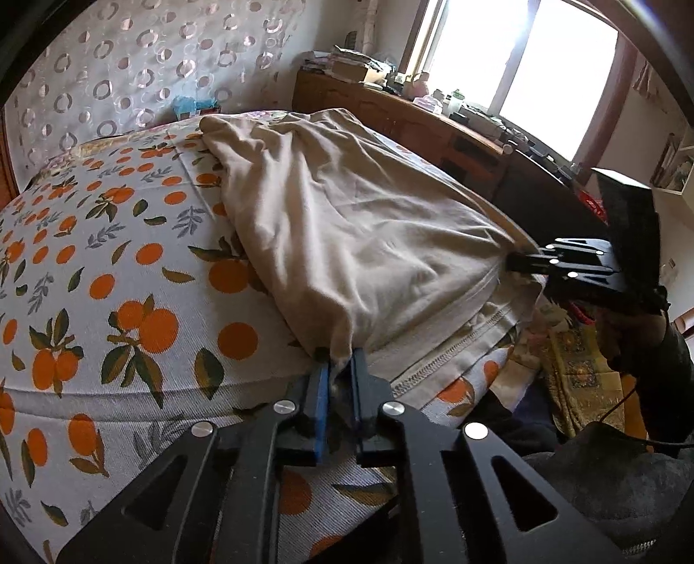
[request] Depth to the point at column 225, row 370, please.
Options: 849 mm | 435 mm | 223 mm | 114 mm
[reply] 114 mm
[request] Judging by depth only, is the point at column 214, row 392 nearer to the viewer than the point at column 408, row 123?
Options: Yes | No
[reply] Yes
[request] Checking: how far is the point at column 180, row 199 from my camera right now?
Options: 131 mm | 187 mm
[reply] 187 mm
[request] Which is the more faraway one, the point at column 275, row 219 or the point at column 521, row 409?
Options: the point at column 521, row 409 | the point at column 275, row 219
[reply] the point at column 521, row 409
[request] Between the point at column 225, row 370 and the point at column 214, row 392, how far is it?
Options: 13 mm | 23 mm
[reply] 13 mm
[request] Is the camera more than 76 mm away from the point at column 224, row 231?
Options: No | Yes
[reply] Yes
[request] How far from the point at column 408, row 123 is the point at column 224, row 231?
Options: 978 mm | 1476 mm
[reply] 1476 mm
